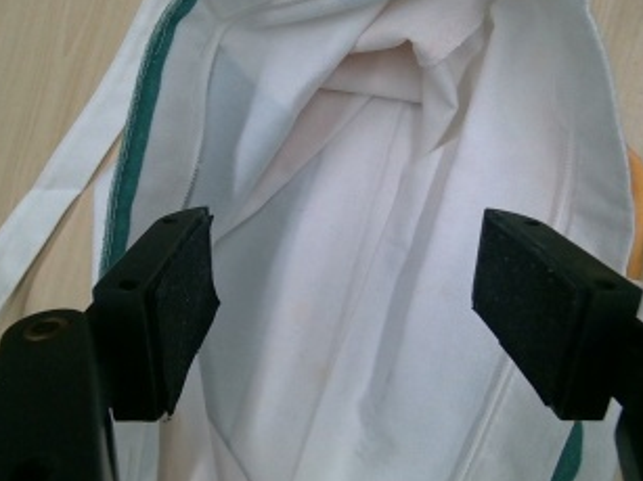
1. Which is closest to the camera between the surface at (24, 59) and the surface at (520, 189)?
The surface at (520, 189).
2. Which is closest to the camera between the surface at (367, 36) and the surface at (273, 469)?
The surface at (367, 36).
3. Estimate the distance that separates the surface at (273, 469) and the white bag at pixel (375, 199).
14.9cm.
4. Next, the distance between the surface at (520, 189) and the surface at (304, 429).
15.6cm.
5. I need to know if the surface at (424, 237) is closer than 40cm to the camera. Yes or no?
Yes.
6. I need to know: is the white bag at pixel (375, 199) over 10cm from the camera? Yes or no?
Yes.
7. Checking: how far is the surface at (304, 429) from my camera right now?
23.2cm.
